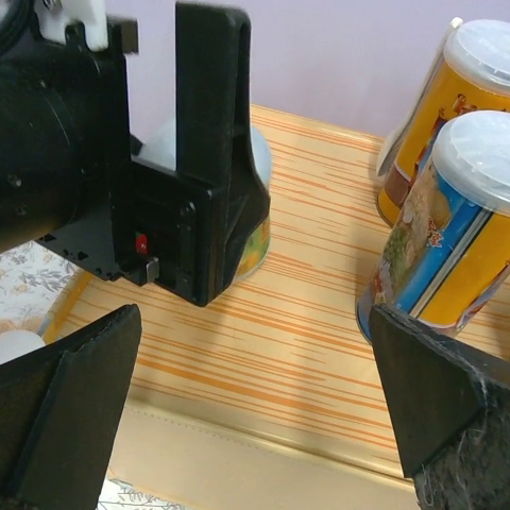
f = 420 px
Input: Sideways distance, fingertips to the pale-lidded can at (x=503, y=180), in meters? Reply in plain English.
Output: I need to move sideways to line up with the pale-lidded can at (x=503, y=180), and the move is 0.101 m to the right.
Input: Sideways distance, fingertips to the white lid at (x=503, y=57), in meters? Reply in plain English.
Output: I need to move sideways to line up with the white lid at (x=503, y=57), and the move is 0.141 m to the right.
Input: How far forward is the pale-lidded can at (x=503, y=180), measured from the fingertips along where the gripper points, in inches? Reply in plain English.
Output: The forward offset of the pale-lidded can at (x=503, y=180) from the gripper's fingertips along the approach axis is 2.0 in.
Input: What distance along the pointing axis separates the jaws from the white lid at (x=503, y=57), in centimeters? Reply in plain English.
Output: Along the tool axis, the white lid at (x=503, y=57) sits beyond the tool tip by 16.0 cm.
